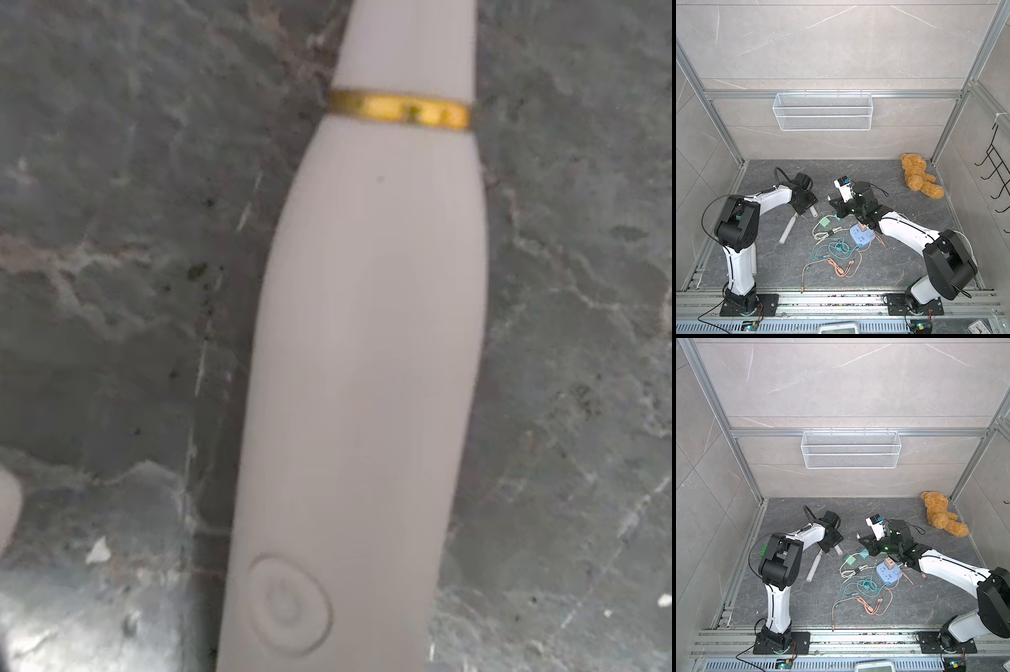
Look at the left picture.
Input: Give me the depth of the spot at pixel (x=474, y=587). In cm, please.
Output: 11.3
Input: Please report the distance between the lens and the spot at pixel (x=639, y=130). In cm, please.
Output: 10.3
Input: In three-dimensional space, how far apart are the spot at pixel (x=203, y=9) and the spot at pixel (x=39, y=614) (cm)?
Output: 6.9
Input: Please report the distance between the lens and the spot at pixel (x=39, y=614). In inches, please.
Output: 3.4
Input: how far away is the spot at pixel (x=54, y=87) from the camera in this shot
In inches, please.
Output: 2.9
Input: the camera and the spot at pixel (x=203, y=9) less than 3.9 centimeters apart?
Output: No.
